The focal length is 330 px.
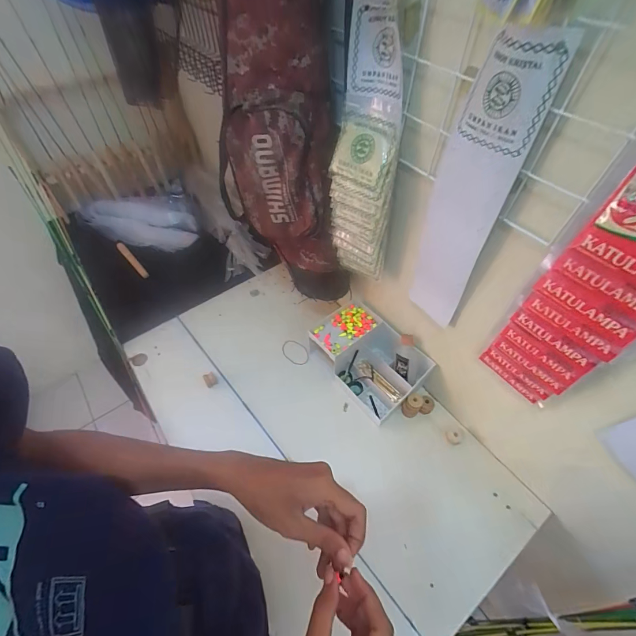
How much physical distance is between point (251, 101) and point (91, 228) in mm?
795

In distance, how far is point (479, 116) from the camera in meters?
0.335

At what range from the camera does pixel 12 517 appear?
21.6 centimetres

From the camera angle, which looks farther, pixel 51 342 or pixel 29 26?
pixel 51 342

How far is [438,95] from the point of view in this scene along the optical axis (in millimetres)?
382

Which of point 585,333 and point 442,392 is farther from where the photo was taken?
point 442,392

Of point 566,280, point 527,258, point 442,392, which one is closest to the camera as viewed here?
point 566,280

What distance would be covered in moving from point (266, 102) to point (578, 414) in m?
0.612

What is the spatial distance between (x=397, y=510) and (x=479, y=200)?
0.600 metres

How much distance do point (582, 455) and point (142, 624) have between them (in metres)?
0.563

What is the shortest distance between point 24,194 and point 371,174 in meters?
1.100

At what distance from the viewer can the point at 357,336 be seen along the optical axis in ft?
2.321

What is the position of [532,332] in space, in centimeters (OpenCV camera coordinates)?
(26.8, 1.8, 41.1)

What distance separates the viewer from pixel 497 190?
365mm

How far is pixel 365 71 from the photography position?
1.391 feet

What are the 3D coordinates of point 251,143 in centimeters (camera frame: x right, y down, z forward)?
(-10.1, -26.6, 50.5)

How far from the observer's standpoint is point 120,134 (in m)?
1.003

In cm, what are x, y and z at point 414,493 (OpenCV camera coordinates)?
(19.5, 35.7, 67.1)

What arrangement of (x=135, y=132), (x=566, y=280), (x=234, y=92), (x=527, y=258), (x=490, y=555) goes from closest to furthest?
1. (x=566, y=280)
2. (x=527, y=258)
3. (x=234, y=92)
4. (x=490, y=555)
5. (x=135, y=132)

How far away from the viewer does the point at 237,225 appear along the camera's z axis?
40.59 inches

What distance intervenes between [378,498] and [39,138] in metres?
1.276

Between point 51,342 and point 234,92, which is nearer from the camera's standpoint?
point 234,92

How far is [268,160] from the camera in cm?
51.5
